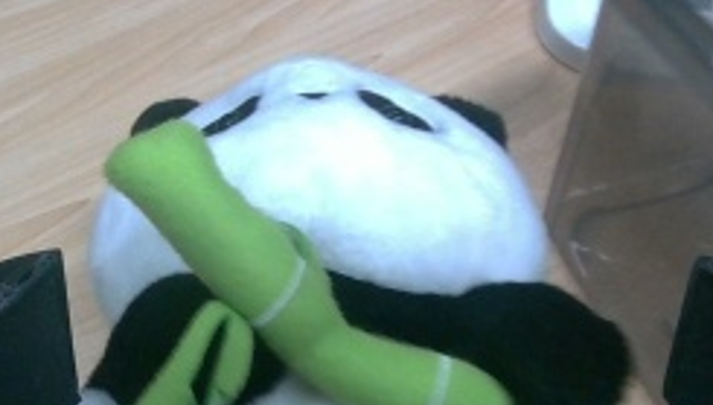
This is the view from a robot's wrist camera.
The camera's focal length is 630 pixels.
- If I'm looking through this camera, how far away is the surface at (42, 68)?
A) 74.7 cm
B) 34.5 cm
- B)
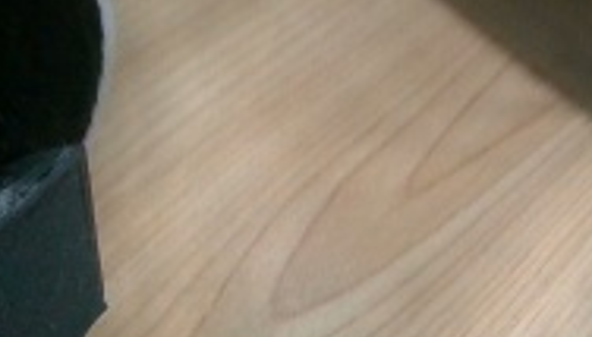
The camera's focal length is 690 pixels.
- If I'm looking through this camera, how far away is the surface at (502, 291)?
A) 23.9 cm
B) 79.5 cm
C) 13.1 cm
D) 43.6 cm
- C)
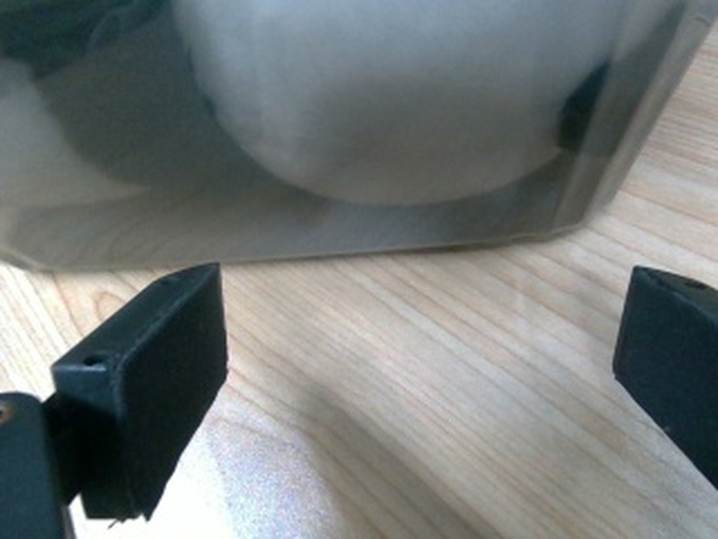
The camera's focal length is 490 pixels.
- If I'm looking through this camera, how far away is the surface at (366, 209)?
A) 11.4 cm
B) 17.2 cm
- A)
